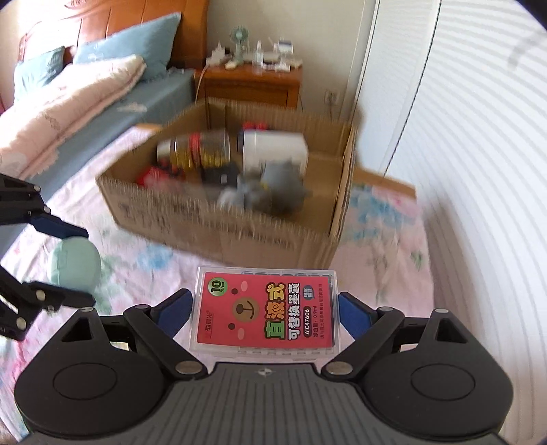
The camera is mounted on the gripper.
**Question:** From where this photo was taken, how far away is the spot at pixel 123,185?
[a] 20 mm
[b] 97 mm
[c] 44 mm
[d] 213 mm
**Answer:** d

**Question:** From where this photo was taken, how far away is the spot at pixel 350,277?
[a] 255 mm
[b] 551 mm
**Answer:** a

**Question:** From where this photo was taken, how far away is the spot at pixel 444,212?
[a] 274 mm
[b] 401 mm
[c] 188 mm
[d] 128 mm
**Answer:** b

**Question:** From where this photo was taken, how far away is the spot at pixel 457,150?
[a] 172 mm
[b] 83 mm
[c] 356 mm
**Answer:** c

**Question:** From where this photo was taken, how far away is the spot at pixel 200,29?
[a] 1327 mm
[b] 1920 mm
[c] 918 mm
[d] 2776 mm
**Answer:** c

**Question:** From where this photo was taken, how far away is the spot at pixel 219,94?
[a] 1010 mm
[b] 628 mm
**Answer:** a

**Question:** Give me the direct distance from the spot at pixel 200,29 to the spot at pixel 350,277.
[a] 1305 mm
[b] 821 mm
**Answer:** a

**Question:** How far is it from the spot at pixel 457,150 over to the spot at pixel 378,94?
[a] 1468 mm
[b] 685 mm
**Answer:** b

